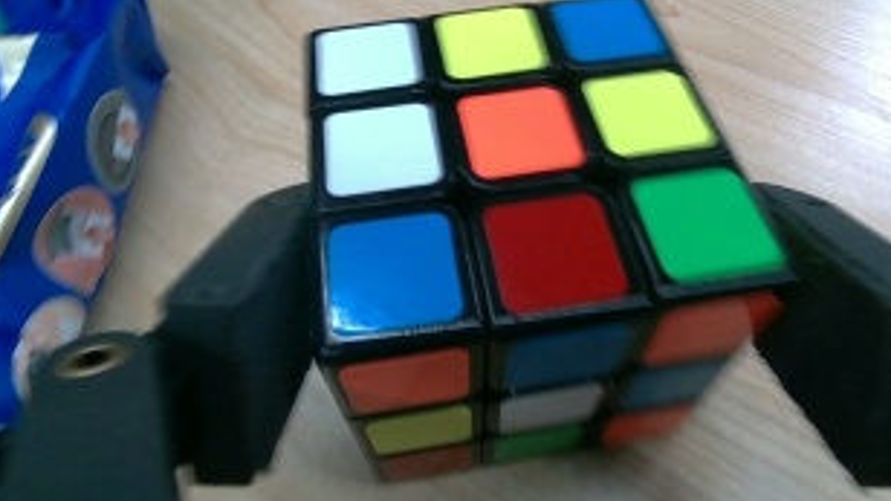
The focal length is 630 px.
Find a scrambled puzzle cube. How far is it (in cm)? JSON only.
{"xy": [522, 134], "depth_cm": 8.1}
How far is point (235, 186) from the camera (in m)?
0.152
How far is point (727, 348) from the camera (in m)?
0.079
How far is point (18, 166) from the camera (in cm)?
11.7
